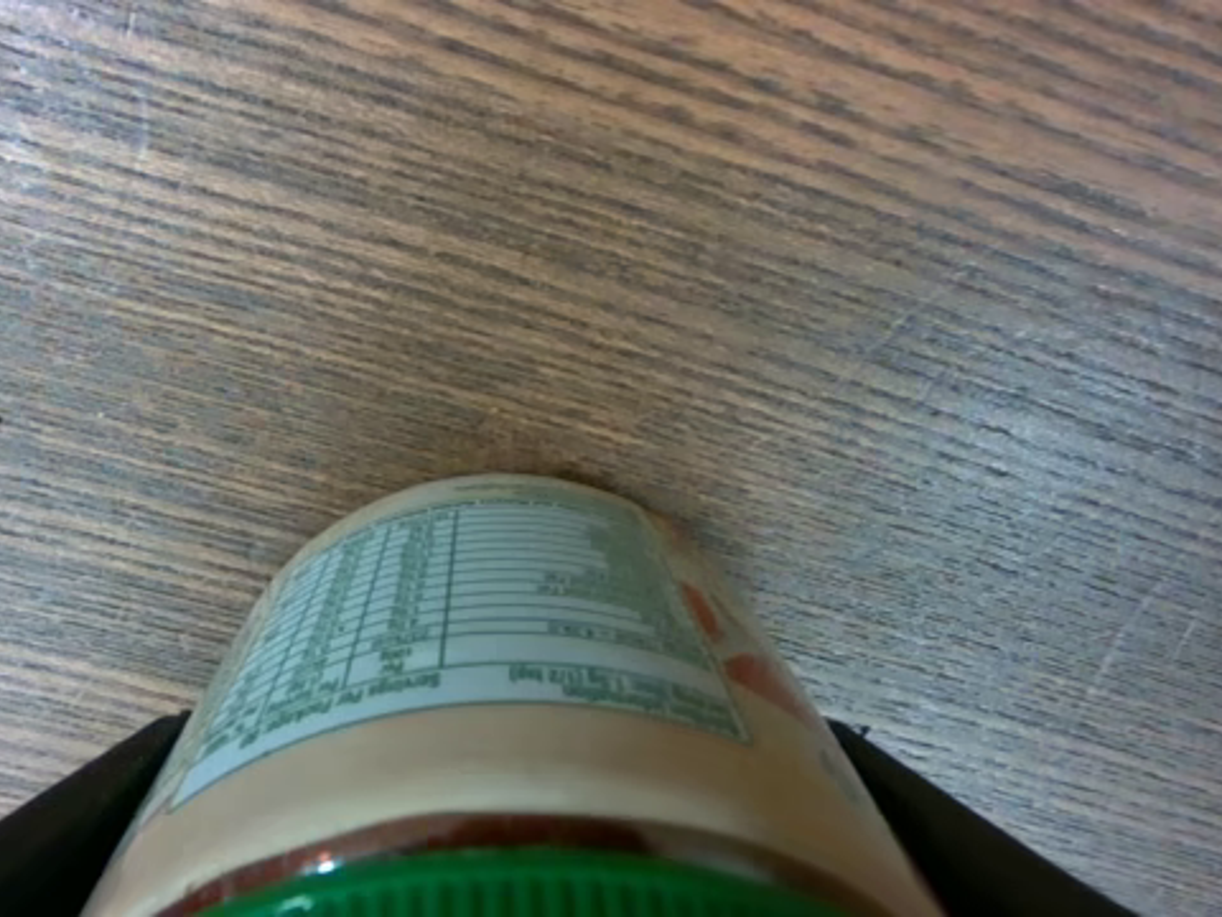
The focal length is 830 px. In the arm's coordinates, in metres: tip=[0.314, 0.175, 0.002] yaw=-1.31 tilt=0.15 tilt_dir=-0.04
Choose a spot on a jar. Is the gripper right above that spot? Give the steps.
Jar: at (505, 734)
Going straight down, the gripper lands at: (495, 688)
Offset right in the picture ~ -0.001 m
Offset up in the picture ~ 0.024 m (measured parallel to the ground, though from here the point appears below the landing spot)
Picture right, in the arm's axes = (cos(yaw), sin(yaw)) = (cos(-1.31), sin(-1.31)) = (0.258, -0.966)
Picture up, in the arm's axes = (-sin(yaw), cos(yaw)) = (0.966, 0.258)
Move = offset right * picture right + offset up * picture up = -0.001 * (0.258, -0.966) + 0.024 * (0.966, 0.258) = (0.023, 0.007) m
Target = tip + move = (0.314, 0.175) + (0.023, 0.007) = (0.337, 0.182) m
Length of the move = sqrt(0.023**2 + 0.007**2) = 0.024 m
Lined up (within 0.02 m)? 0.024 >= 0.02, so no
